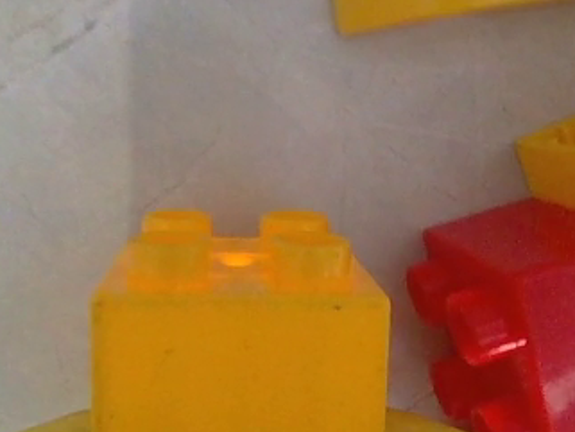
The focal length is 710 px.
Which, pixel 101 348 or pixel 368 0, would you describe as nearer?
pixel 101 348

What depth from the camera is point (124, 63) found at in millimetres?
103

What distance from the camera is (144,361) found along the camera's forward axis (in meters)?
0.072

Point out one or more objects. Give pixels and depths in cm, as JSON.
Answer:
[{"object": "upright yellow lego", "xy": [239, 398], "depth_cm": 7.4}, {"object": "red brick", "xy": [556, 336], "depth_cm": 8.8}]

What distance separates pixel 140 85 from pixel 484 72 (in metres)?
0.054

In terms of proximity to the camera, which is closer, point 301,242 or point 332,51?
point 301,242

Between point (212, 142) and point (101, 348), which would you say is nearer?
point (101, 348)

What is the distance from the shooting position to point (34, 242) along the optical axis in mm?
105

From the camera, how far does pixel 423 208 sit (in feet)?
0.377

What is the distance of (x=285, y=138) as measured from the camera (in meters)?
0.109

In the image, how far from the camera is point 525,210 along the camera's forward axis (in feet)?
0.361

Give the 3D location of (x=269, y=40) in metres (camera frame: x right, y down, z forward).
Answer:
(-0.003, -0.027, 0.106)

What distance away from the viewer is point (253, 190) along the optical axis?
0.110 metres

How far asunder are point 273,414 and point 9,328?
0.172 feet

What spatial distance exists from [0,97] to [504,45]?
78 mm

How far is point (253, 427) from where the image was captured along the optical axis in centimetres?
7.5

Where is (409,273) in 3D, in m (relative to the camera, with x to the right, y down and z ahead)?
(0.018, 0.009, 0.110)

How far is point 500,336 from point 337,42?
4.9 centimetres
